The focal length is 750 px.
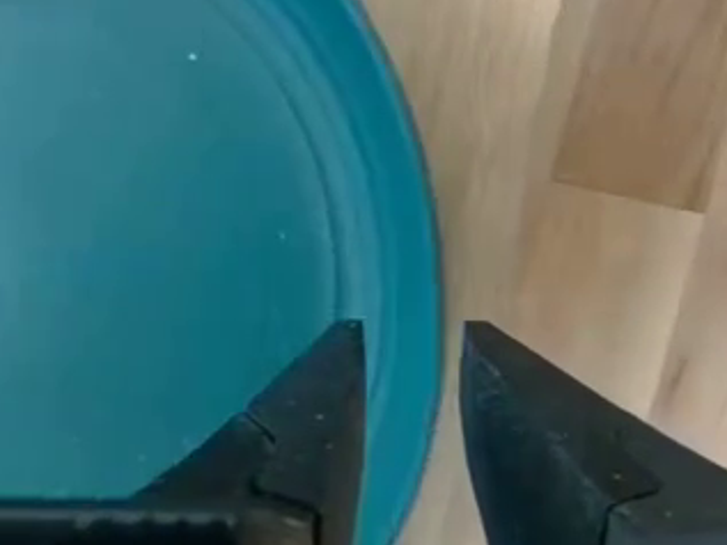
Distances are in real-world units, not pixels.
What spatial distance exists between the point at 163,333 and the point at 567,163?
107mm

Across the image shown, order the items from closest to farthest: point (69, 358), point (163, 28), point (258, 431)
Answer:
point (258, 431) < point (163, 28) < point (69, 358)

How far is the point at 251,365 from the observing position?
6.82 inches

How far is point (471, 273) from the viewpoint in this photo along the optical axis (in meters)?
0.197

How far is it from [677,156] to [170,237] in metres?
0.123

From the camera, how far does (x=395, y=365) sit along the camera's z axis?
0.506 ft

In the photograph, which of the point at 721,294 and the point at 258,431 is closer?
the point at 258,431

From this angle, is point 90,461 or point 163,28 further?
point 90,461

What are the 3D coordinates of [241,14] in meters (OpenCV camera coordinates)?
(-0.026, -0.055, 0.155)

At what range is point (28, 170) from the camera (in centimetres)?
17.9

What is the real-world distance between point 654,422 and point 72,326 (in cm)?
14.7

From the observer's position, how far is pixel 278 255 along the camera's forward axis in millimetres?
168

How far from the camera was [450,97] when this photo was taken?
0.622ft

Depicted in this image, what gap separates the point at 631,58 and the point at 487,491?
127 millimetres

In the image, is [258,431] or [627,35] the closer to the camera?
[258,431]

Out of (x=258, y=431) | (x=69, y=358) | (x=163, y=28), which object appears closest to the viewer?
(x=258, y=431)

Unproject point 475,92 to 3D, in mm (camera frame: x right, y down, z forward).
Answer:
(29, -46, 188)

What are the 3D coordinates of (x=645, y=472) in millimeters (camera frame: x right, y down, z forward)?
(24, 17, 64)

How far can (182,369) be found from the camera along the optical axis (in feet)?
0.582

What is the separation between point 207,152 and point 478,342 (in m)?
0.095

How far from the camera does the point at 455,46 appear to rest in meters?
0.187

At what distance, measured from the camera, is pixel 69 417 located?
186mm
